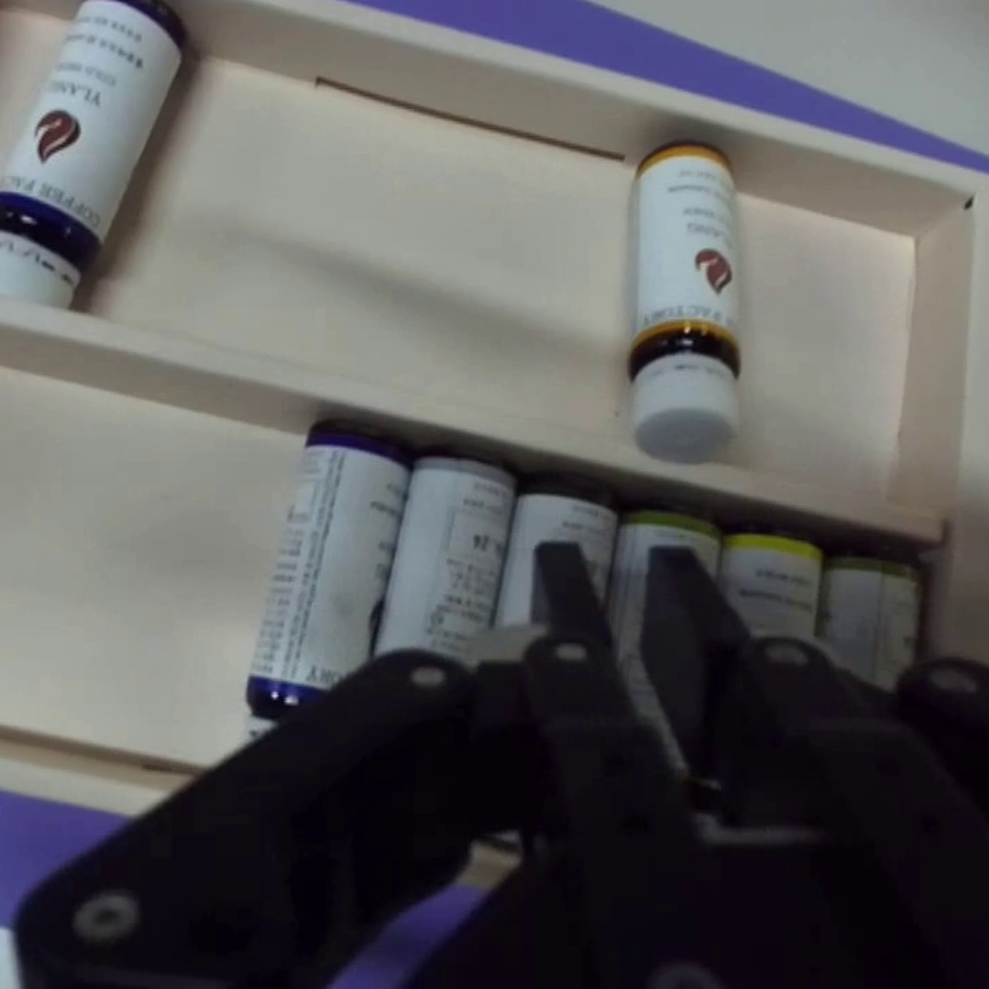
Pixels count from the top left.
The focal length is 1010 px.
Question: Any idea how wide the orange-banded bottle at pixel (688, 263) is in cm?
Answer: 2.2 centimeters

Question: I'm wondering how far the container at pixel (89, 121) is from the orange-banded bottle at pixel (688, 263). I need it in cm.
Answer: 13.3 centimeters

Question: I want to know how far the container at pixel (89, 121) is from the camera. I need it in cm.
Answer: 21.7 centimeters

